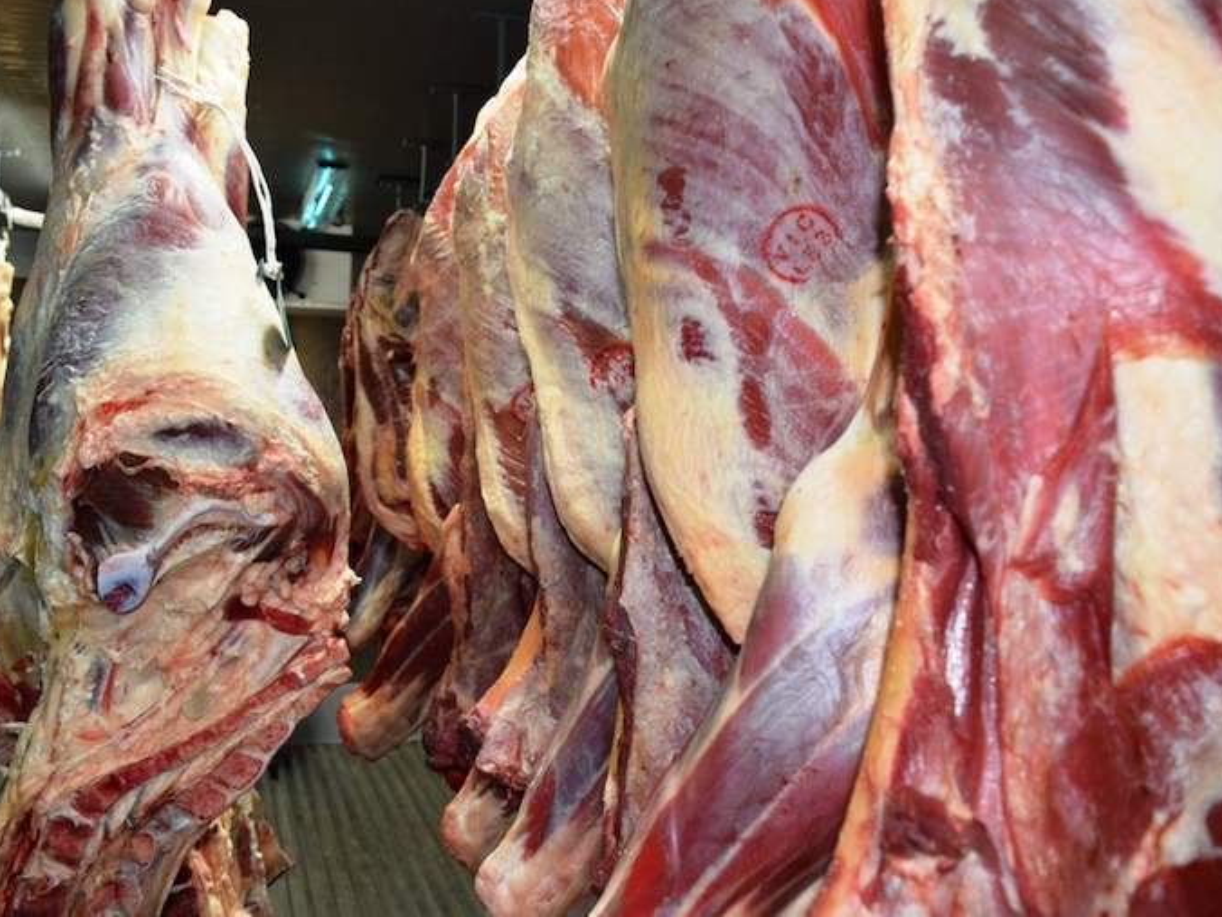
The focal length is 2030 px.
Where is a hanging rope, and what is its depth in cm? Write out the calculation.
Pixel: (257, 189)
Edge pixels: (170, 69), (290, 344)
Size in pixels = √((290 - 170)² + (344 - 69)²) = 300 px
Real size ≈ 26.0 cm
Depth = focal length · real size / size in pixels = 2030 · 26.0 / 300 = 175.9 cm
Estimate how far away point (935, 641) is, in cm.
109.5
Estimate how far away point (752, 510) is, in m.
1.339
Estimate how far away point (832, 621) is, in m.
1.196
